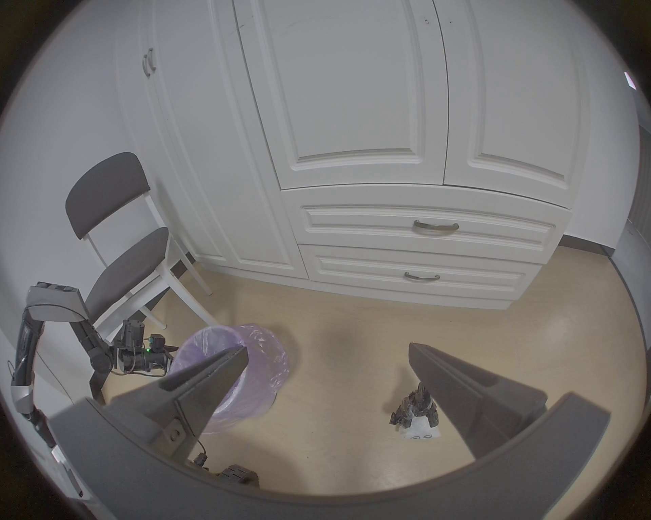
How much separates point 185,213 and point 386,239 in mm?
853

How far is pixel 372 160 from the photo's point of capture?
0.335 meters

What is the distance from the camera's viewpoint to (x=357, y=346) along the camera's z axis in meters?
0.537

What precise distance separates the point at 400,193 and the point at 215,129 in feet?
1.701

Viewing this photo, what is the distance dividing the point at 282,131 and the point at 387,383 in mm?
716

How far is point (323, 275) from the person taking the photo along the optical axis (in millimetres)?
644

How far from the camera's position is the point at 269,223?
0.551 meters

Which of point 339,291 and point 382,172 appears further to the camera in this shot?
point 339,291

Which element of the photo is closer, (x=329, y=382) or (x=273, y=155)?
(x=273, y=155)

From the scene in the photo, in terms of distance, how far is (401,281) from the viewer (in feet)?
1.787

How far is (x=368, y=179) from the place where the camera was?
0.367m

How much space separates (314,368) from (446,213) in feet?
1.871

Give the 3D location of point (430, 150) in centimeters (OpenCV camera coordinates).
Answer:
(21.0, -21.9, 28.2)

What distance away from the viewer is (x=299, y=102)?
287mm

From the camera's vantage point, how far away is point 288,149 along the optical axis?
0.369m

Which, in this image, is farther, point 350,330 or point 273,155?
point 350,330

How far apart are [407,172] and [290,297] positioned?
633mm

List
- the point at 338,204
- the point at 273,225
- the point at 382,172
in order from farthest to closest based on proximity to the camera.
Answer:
the point at 273,225, the point at 338,204, the point at 382,172

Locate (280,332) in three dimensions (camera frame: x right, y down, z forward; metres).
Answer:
(-0.170, 0.270, 0.622)

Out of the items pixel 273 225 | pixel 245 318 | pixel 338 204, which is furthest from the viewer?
pixel 245 318

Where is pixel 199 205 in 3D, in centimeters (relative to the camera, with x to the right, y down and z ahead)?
(-50.5, -22.2, 59.4)

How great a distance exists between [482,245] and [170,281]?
832 mm

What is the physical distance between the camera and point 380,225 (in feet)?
1.406
